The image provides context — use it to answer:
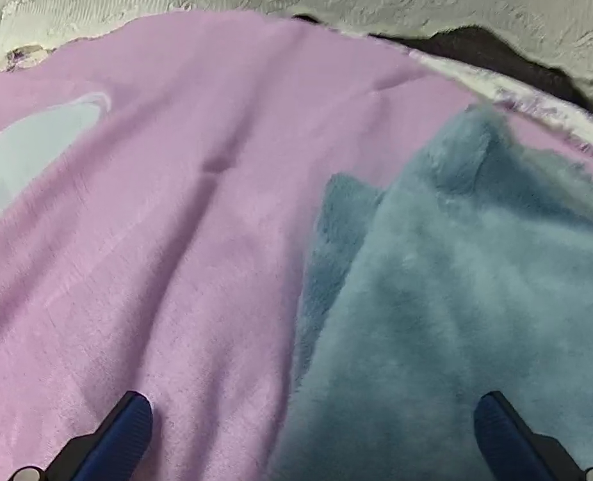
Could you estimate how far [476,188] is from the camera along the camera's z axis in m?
0.166

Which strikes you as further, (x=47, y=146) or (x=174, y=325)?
(x=47, y=146)

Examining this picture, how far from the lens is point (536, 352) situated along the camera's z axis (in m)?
0.118

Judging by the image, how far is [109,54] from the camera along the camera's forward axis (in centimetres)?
39.2

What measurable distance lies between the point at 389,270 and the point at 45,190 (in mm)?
188

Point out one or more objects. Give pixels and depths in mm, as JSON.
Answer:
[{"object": "pink blanket", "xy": [127, 276], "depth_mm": 149}]

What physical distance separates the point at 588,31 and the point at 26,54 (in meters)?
0.823

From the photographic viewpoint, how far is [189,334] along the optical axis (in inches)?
5.36

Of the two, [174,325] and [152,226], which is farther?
[152,226]

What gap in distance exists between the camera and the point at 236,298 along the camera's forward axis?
0.151m

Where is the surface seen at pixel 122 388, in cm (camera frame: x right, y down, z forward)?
(-5.9, 4.8, 11.6)

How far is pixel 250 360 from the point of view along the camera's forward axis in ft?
0.439

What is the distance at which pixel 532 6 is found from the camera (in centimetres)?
35.9

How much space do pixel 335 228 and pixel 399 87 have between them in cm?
20.5

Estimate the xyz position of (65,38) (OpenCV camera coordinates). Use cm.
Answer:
(-37.7, -34.2, 50.5)

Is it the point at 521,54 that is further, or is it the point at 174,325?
the point at 521,54

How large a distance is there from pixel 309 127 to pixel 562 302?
180 mm

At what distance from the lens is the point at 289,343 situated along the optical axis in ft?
0.465
